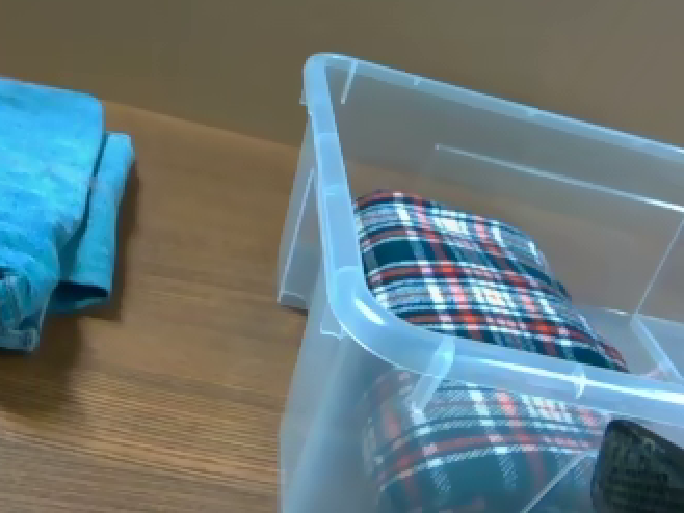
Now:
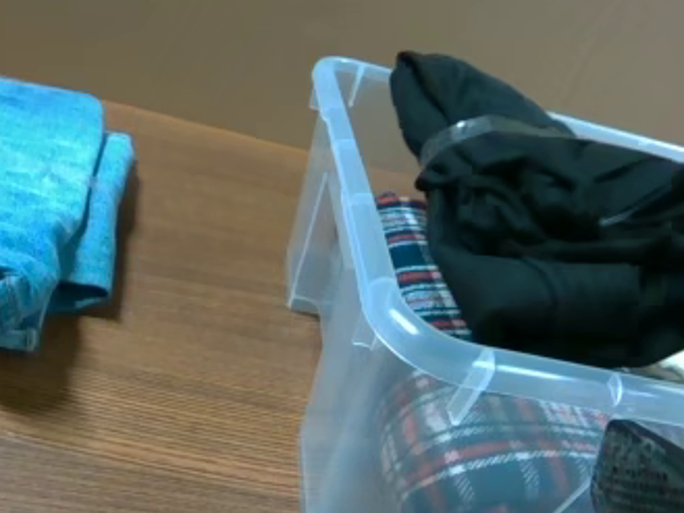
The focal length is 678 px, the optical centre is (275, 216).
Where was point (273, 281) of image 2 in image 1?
[271, 280]
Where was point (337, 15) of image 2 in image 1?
[337, 16]
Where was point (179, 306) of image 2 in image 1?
[179, 306]
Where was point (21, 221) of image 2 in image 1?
[21, 221]
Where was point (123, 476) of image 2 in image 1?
[122, 476]
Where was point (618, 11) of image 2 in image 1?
[618, 12]
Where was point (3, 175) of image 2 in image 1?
[3, 176]
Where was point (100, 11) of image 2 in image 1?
[101, 12]
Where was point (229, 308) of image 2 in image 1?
[229, 308]
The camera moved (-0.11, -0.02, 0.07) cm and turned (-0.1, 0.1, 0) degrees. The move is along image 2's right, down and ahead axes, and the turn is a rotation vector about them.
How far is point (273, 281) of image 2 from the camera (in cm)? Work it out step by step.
Same point in image 1: (271, 280)
Lens distortion: small
Corrected for the turn = (271, 280) rotated by (0.1, -0.1, 0) degrees = (270, 279)
Parallax in x = 270 - 273 = -3 px, too small to triangulate
Depth ≈ 43.9 cm
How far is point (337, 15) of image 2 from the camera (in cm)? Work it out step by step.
Same point in image 1: (337, 16)
Lens distortion: small
Corrected for the turn = (337, 16) rotated by (0.1, -0.1, 0) degrees = (336, 15)
Parallax in x = 336 - 337 = -1 px, too small to triangulate
Depth ≈ 56.7 cm
